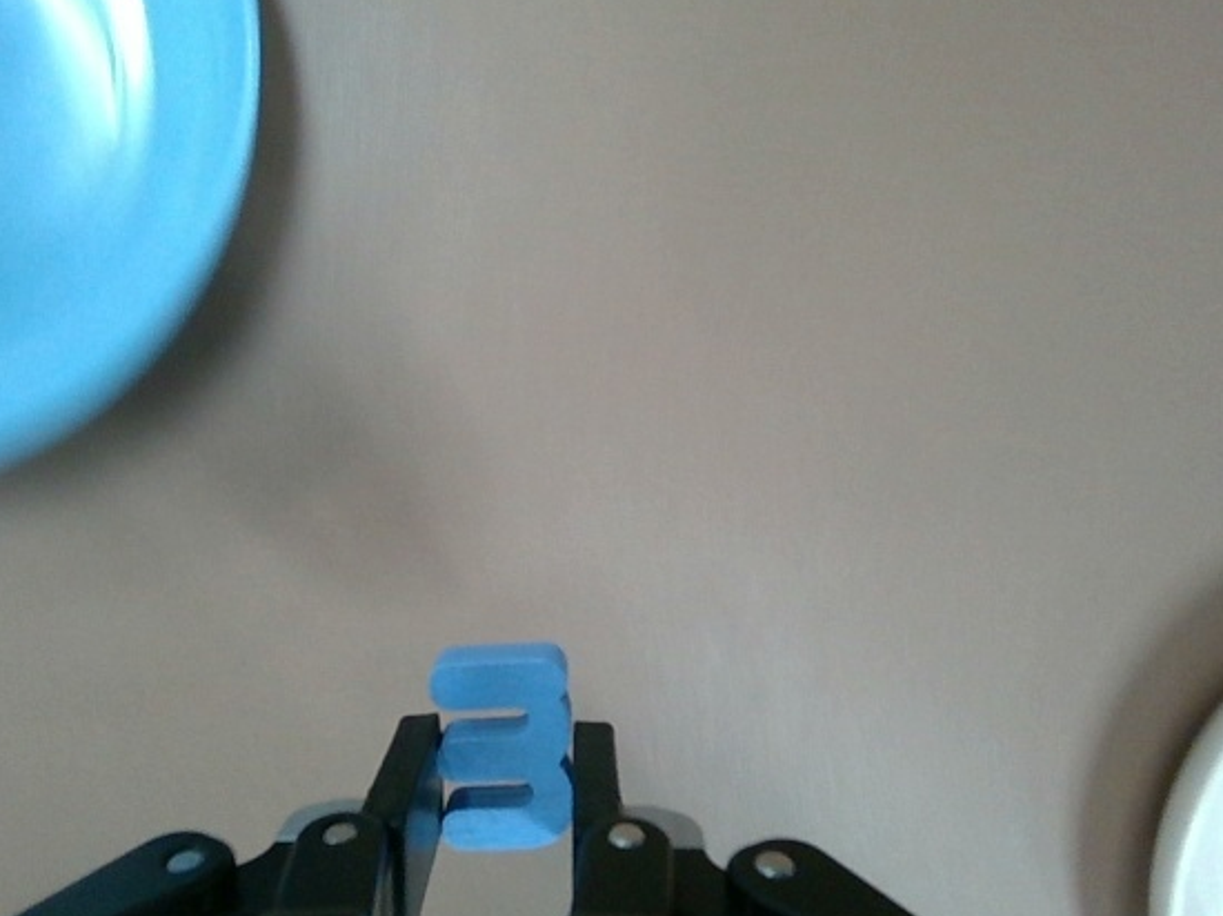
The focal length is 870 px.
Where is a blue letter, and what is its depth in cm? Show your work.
Location: (499, 743)
Edge pixels: (498, 644), (509, 851)
Size in the image = sqrt((509 - 498)**2 + (851 - 644)**2) = 207 px
True size ~ 3.6 cm
Distance from the camera = focal length * true size / size in the image = 870 * 3.6 / 207 = 15.1 cm
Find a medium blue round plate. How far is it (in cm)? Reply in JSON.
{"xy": [41, 332], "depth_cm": 20.4}
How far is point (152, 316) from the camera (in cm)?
19.6
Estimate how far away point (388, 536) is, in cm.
23.4
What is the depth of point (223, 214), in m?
0.20
